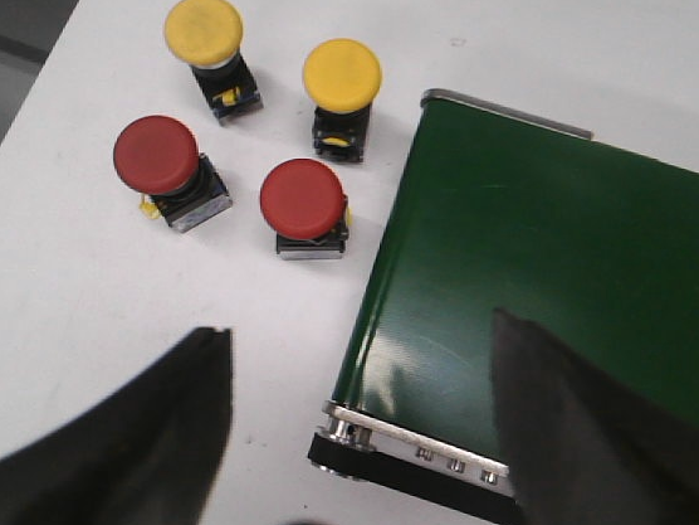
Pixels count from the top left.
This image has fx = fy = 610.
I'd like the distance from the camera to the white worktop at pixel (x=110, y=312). 34.5 cm.
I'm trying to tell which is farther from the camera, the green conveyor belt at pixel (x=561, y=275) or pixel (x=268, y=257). Pixel (x=268, y=257).
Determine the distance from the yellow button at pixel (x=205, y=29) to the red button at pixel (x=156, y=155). 6.8 cm.
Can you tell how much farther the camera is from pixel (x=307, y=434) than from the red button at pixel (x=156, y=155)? 4.6 cm.
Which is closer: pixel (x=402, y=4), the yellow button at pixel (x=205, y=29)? The yellow button at pixel (x=205, y=29).
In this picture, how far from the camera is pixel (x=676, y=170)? 28.4 cm.
